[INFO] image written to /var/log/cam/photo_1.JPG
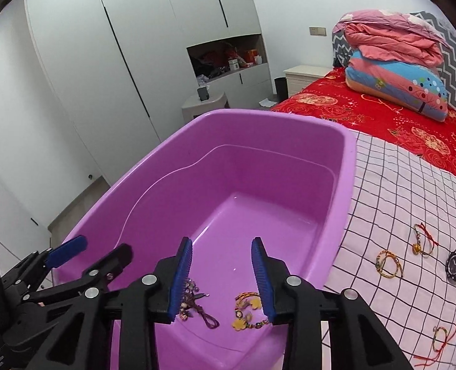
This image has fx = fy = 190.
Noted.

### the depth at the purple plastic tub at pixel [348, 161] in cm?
16.5

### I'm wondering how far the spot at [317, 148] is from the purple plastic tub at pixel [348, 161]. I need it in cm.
8.8

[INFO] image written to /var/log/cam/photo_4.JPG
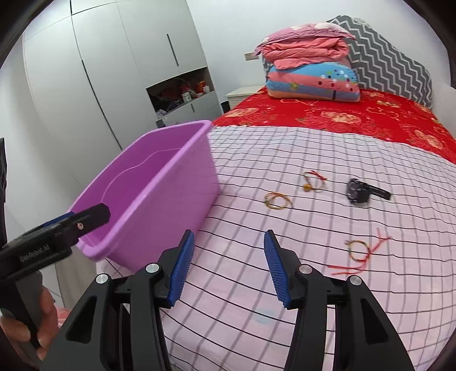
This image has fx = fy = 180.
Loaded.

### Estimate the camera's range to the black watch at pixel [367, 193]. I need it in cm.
30.4

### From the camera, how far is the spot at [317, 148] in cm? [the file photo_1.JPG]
24.8

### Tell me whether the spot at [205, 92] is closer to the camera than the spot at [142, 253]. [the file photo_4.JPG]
No

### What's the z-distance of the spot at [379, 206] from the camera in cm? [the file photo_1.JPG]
30.9

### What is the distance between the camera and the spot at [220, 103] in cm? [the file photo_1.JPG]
119.4

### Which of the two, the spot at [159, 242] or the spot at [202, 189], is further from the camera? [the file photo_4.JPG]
spot at [202, 189]

